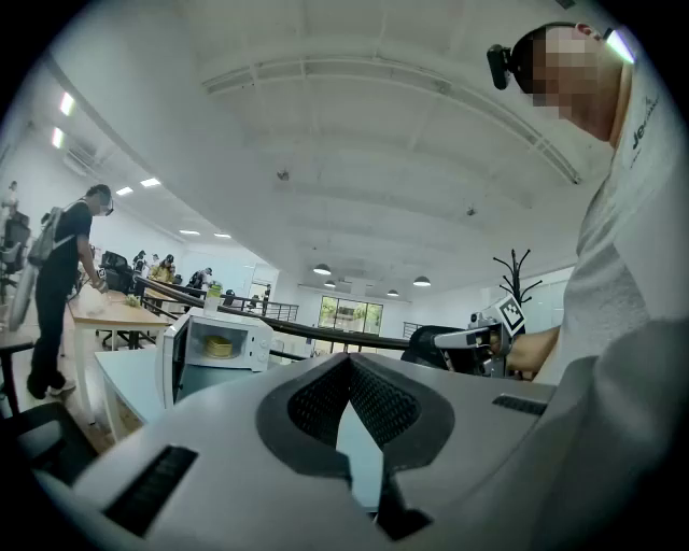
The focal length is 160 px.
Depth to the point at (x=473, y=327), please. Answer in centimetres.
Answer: approximately 28.3 cm
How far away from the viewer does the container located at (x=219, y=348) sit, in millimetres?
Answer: approximately 671 mm
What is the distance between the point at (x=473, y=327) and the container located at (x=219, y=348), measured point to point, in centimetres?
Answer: approximately 103.5 cm
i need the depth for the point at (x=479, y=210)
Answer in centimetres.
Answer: approximately 273.2 cm
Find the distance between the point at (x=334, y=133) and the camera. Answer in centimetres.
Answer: approximately 196.0 cm
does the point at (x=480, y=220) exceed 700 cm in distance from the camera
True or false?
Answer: false
